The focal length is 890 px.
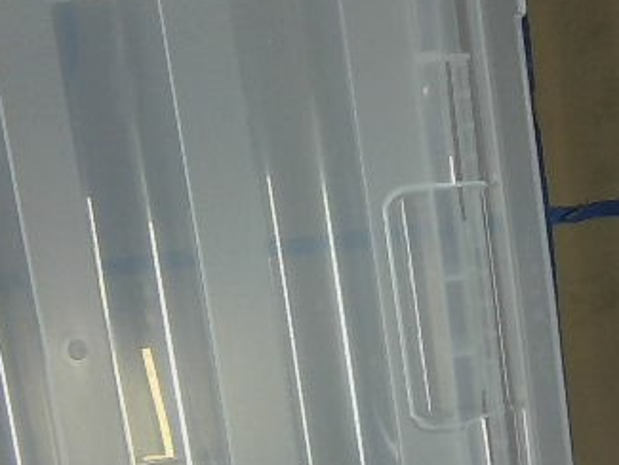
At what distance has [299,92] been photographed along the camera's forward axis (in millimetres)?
444

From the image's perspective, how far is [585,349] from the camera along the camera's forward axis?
48.5 cm

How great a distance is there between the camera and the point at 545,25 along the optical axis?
1.507 ft

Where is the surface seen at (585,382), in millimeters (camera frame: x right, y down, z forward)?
(155, 85, 488)

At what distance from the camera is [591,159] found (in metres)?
0.467

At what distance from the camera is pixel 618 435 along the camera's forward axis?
1.608 ft

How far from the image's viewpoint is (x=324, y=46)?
1.437 feet

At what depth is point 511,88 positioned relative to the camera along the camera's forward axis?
31.6 centimetres

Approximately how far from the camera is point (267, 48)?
442mm

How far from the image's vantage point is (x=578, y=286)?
1.574ft
